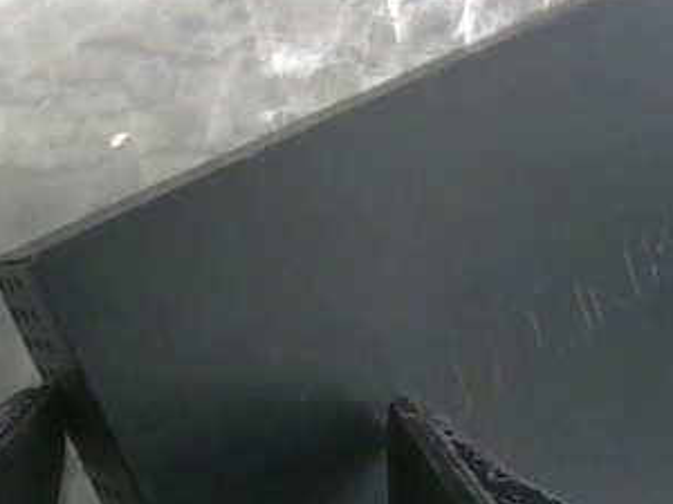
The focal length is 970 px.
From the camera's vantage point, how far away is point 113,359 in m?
0.130

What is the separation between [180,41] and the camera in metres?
0.165

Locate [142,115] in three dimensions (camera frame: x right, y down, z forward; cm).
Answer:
(-3.3, -2.3, 16.1)

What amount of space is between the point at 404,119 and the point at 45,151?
0.058 meters

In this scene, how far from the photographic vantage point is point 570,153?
7.05 inches

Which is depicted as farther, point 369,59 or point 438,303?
point 369,59

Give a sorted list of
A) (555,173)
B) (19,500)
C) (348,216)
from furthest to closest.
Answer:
(555,173) → (348,216) → (19,500)

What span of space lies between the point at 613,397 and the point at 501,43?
0.224 feet

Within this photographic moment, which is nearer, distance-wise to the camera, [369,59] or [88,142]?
[88,142]

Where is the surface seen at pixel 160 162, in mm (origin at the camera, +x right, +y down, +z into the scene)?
(-30, -15, 162)

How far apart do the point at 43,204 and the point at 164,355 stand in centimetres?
3.5

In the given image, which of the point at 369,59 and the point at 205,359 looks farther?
the point at 369,59

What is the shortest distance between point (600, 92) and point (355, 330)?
6.9 centimetres

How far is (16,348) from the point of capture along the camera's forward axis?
5.81 inches

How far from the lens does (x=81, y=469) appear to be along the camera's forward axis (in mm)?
152

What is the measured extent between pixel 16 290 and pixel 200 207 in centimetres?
2.9

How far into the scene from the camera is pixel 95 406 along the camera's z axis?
0.431ft

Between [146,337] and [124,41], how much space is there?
0.055 m

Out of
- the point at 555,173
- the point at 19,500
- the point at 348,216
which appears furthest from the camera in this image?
the point at 555,173

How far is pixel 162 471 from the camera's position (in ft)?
0.439

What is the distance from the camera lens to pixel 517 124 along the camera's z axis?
172mm

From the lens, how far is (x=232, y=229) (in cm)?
14.1

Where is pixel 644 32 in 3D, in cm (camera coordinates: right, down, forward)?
(5.8, -4.2, 19.1)
